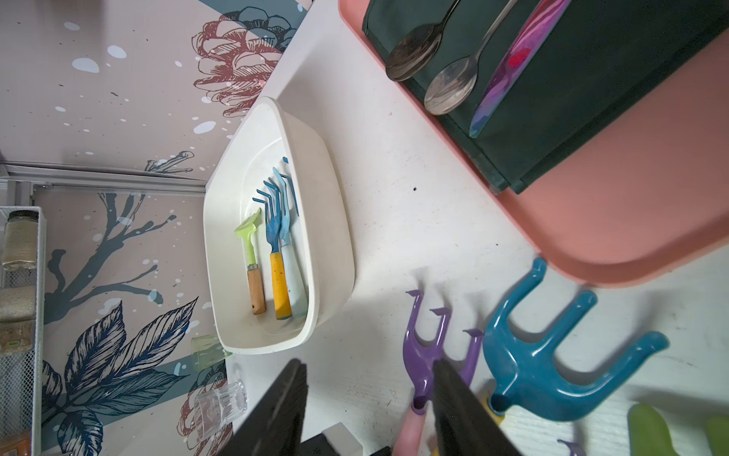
In this photo, the way the yellow handle at pixel (x=282, y=306) must go, left or right, to reach the pink handle at pixel (x=408, y=439) is right.
Vertical direction of the pink handle at pixel (x=408, y=439) from the yellow handle at pixel (x=282, y=306) in the frame: down
toward the yellow handle at pixel (x=282, y=306), the camera-relative depth direction for the pink handle at pixel (x=408, y=439): farther
